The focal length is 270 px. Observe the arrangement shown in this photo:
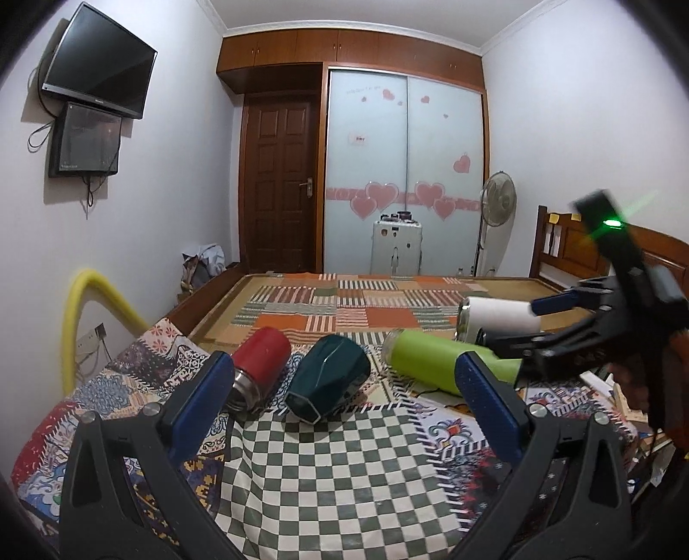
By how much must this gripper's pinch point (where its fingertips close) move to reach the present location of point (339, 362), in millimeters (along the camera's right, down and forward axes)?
(-5, 50, 127)

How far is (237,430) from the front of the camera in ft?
0.692

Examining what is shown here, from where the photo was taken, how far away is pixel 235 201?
2.642 metres

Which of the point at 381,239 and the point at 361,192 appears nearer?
the point at 381,239

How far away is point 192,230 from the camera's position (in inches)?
72.19

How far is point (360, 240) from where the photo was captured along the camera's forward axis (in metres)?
2.247

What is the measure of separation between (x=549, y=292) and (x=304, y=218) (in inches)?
92.16

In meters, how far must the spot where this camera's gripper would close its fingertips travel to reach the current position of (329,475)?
0.144

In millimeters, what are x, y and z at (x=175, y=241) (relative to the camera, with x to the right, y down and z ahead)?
(-1191, -256, 1590)

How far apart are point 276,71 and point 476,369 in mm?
2691

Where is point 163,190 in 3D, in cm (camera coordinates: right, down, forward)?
(-116.6, -56.6, 135.4)

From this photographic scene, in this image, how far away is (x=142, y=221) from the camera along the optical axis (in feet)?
3.823

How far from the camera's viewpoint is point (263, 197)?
2.658 meters

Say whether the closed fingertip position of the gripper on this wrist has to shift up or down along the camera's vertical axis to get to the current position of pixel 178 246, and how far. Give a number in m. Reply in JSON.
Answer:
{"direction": "up", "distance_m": 0.264}

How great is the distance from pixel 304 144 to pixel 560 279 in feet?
8.526

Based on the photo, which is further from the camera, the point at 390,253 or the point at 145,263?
the point at 390,253

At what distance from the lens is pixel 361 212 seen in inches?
85.99

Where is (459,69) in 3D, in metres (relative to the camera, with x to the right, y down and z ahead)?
(1.092, -1.983, 1.754)

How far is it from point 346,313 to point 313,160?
2.114m

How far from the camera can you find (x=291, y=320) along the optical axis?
902 mm

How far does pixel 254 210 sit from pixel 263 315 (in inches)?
81.99

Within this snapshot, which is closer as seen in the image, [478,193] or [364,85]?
[364,85]

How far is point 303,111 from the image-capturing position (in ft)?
7.877

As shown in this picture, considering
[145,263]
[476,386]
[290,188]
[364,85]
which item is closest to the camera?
[476,386]

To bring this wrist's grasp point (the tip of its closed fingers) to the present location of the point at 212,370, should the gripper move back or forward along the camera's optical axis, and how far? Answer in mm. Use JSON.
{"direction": "back", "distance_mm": 40}

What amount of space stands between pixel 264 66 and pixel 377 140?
125.5 cm

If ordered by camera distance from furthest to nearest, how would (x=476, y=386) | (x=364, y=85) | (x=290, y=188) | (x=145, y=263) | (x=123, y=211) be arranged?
1. (x=290, y=188)
2. (x=364, y=85)
3. (x=145, y=263)
4. (x=123, y=211)
5. (x=476, y=386)
